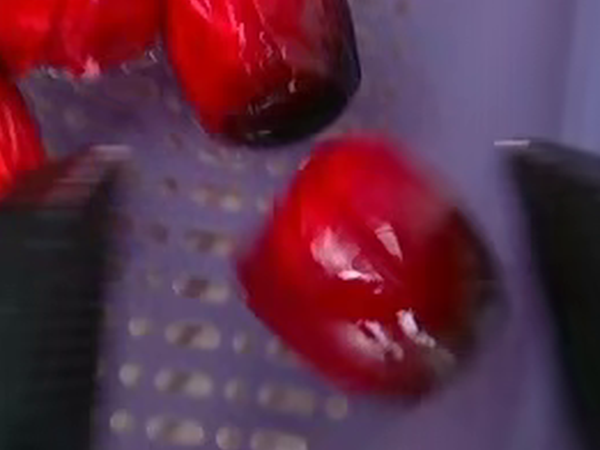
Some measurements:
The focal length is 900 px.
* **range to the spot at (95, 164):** 10.9 cm
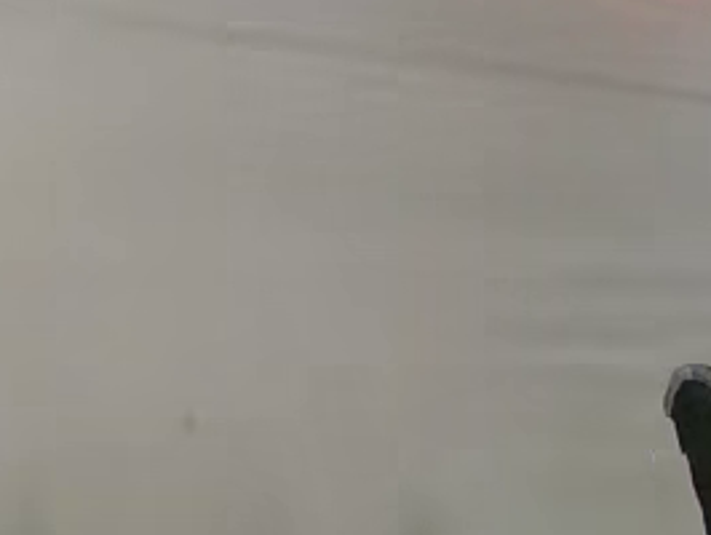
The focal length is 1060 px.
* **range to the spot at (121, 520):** 18.1 cm
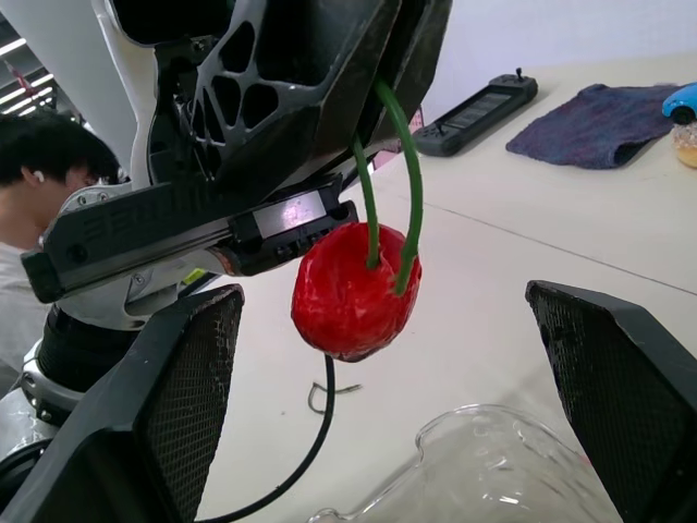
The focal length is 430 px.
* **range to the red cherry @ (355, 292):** 8.0 cm
